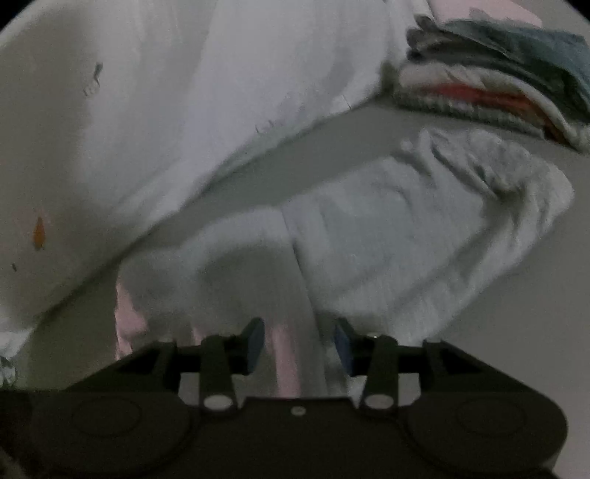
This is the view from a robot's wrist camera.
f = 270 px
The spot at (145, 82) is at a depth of 12 inches.
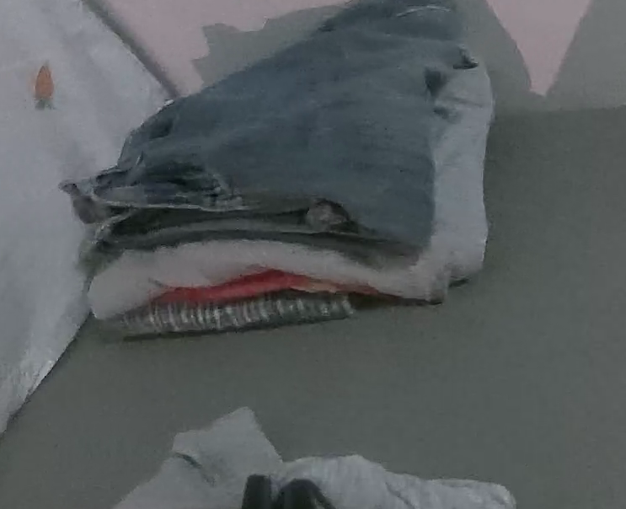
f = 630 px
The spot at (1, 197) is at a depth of 22 inches.
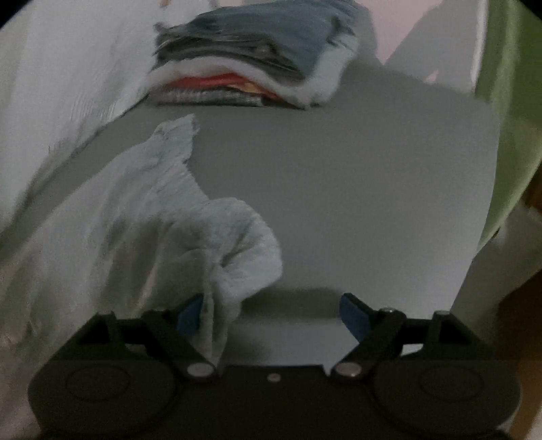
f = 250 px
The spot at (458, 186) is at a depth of 9 inches.
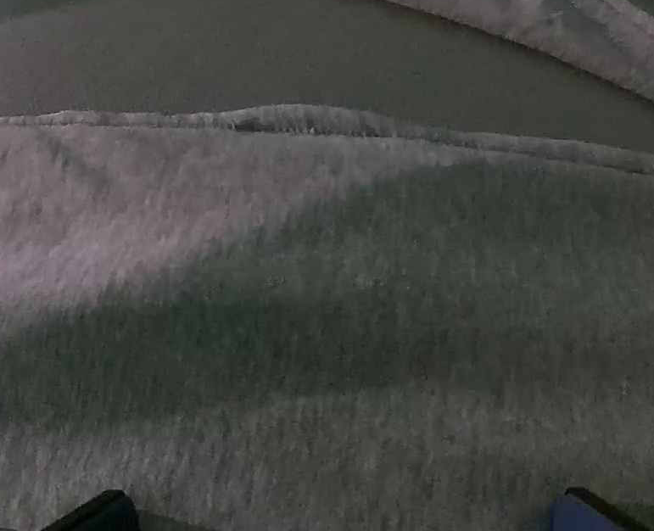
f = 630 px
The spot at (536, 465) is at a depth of 6 inches.
